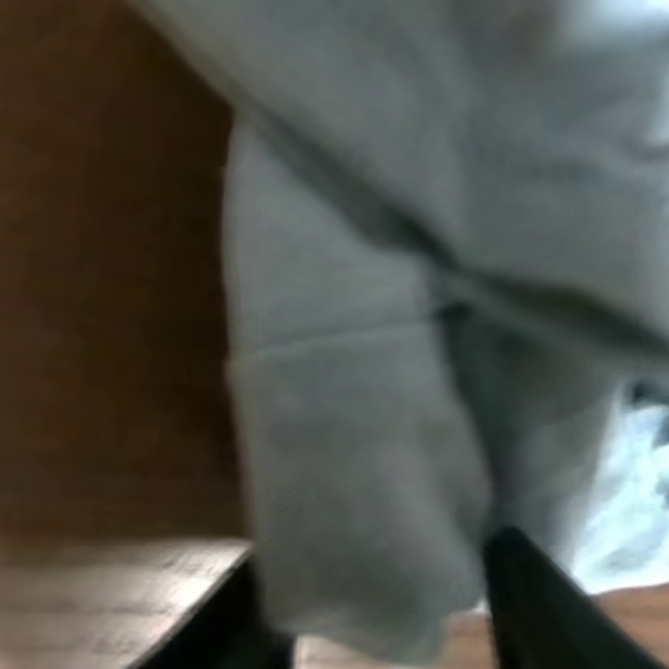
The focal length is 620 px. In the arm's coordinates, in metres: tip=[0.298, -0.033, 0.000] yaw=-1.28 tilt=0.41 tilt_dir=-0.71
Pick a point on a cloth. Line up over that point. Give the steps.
Cloth: pixel (488, 332)
Where the gripper would land: (361, 517)
Gap right in the picture ≈ 0.019 m
Gap up in the picture ≈ 0.033 m
Picture right, in the arm's axes = (cos(yaw), sin(yaw)) = (cos(-1.28), sin(-1.28)) = (0.287, -0.958)
Picture up, in the arm's axes = (-sin(yaw), cos(yaw)) = (0.958, 0.287)
Move = gap right * picture right + gap up * picture up = 0.019 * (0.287, -0.958) + 0.033 * (0.958, 0.287) = (0.037, -0.009) m
New position = tip + move = (0.298, -0.033) + (0.037, -0.009) = (0.335, -0.042) m
Distance to move = sqrt(0.037^2 + (-0.009)^2) = 0.038 m
Already lined up (within 0.02 m)? 0.038 >= 0.02, so no
